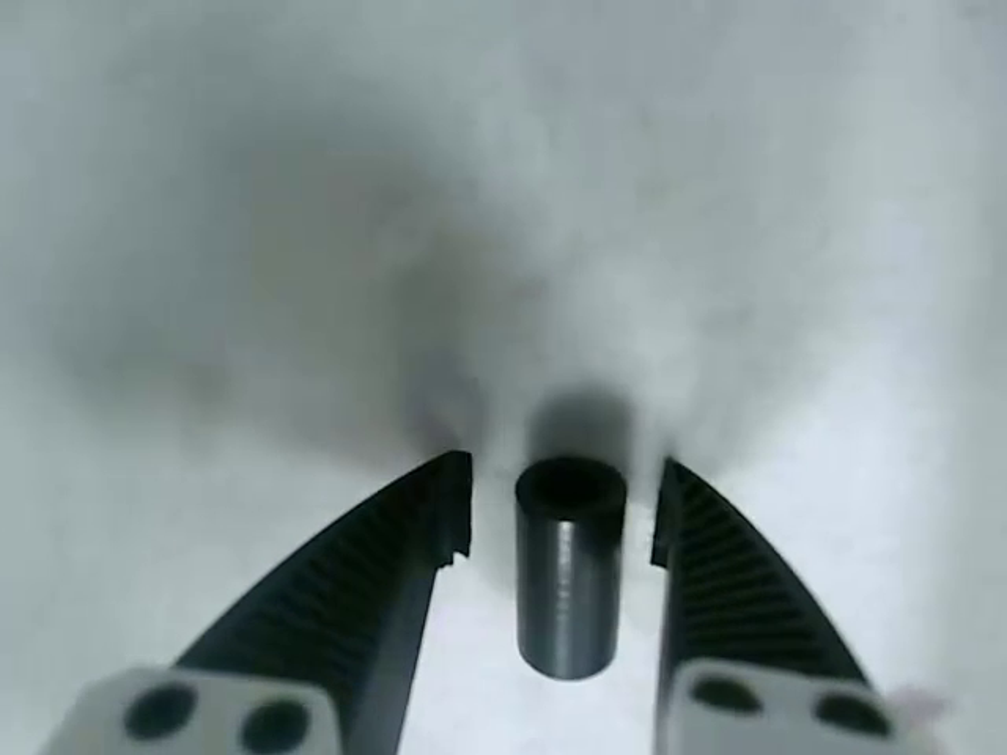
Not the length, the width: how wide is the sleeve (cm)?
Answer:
Approx. 1.9 cm
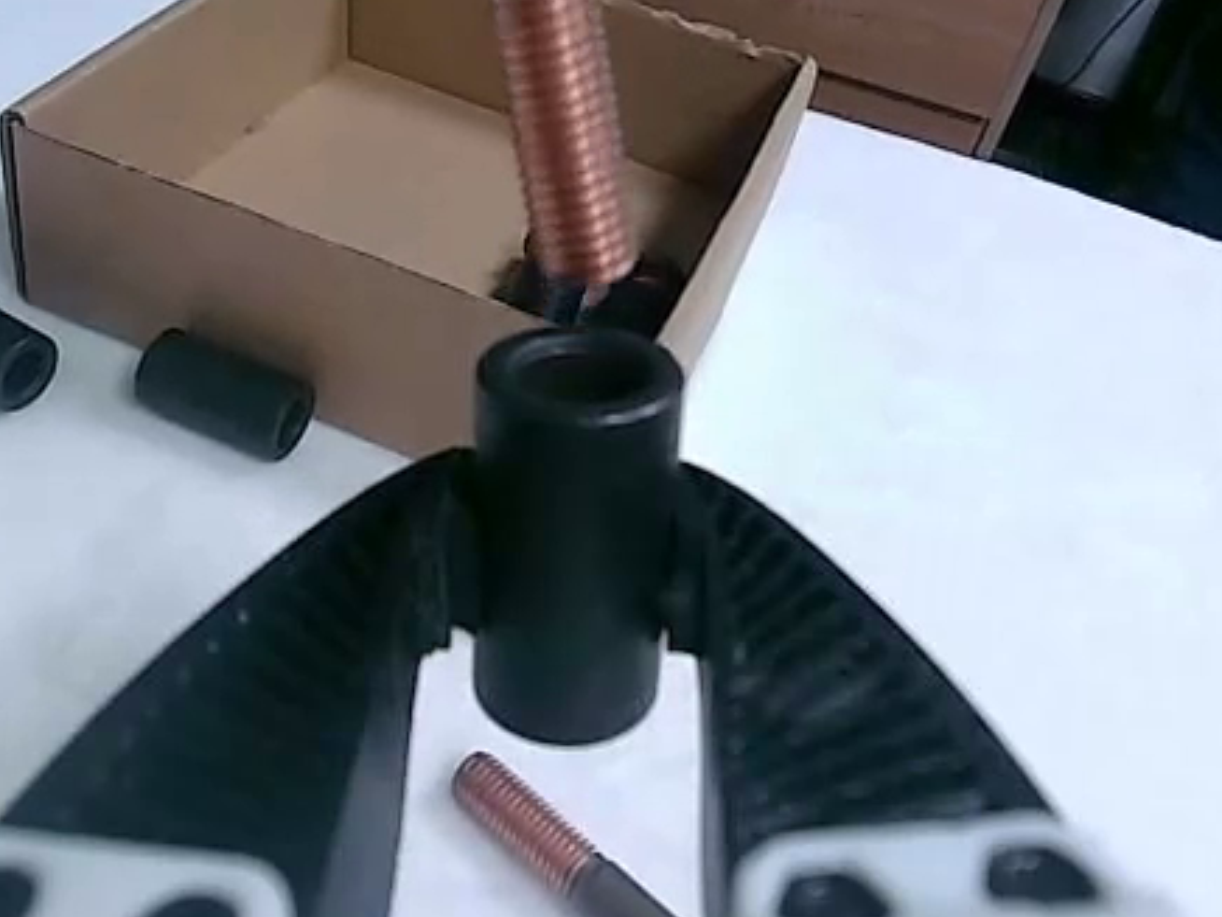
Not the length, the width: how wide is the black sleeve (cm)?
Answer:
Approx. 2.0 cm
